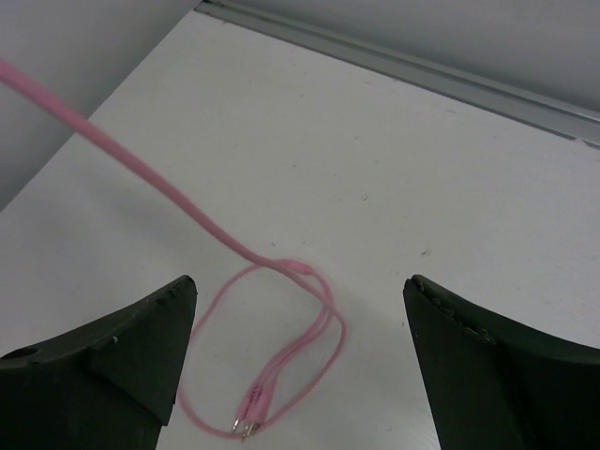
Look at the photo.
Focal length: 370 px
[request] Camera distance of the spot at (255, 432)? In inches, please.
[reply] 13.3
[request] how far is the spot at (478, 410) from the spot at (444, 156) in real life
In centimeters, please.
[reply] 35.1
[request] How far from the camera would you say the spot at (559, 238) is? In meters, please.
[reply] 0.334
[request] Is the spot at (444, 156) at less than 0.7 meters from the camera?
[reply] Yes
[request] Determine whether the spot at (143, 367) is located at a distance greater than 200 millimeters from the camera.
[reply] No
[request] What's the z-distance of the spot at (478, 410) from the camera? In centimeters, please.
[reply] 8.8
